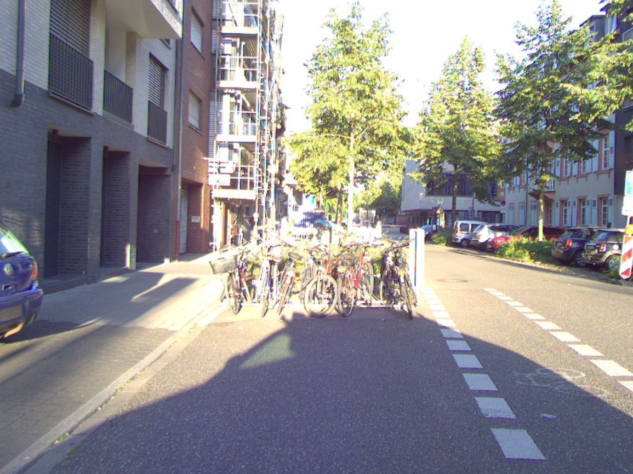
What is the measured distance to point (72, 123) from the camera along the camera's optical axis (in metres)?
10.0

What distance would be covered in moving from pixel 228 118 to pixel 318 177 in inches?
514

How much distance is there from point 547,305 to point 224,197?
17947 mm

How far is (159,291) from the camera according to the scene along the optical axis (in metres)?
10.2

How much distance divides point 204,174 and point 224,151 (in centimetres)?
130

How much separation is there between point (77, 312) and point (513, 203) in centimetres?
4214

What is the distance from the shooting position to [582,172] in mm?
32636

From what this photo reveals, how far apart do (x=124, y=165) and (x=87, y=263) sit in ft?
10.2

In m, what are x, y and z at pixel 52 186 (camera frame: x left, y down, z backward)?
(5.20, -0.96, -10.65)

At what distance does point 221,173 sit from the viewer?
21.3 meters

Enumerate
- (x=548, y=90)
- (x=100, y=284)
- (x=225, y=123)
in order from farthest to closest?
(x=548, y=90) > (x=225, y=123) > (x=100, y=284)

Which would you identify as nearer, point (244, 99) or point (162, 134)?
point (162, 134)

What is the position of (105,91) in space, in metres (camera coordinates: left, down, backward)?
(5.17, -3.44, -13.15)

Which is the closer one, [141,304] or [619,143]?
[141,304]

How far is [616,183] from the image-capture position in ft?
94.9

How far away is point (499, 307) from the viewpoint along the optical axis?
912 cm

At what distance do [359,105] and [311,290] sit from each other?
562 cm

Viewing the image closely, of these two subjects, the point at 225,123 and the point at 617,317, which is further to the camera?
the point at 225,123

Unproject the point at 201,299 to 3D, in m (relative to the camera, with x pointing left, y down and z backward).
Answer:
(2.01, 1.05, -9.60)

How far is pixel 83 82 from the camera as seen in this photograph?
10.5 metres

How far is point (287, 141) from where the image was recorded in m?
13.3

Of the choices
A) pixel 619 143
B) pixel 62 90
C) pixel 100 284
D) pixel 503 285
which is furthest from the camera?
pixel 619 143

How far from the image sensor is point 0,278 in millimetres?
5237
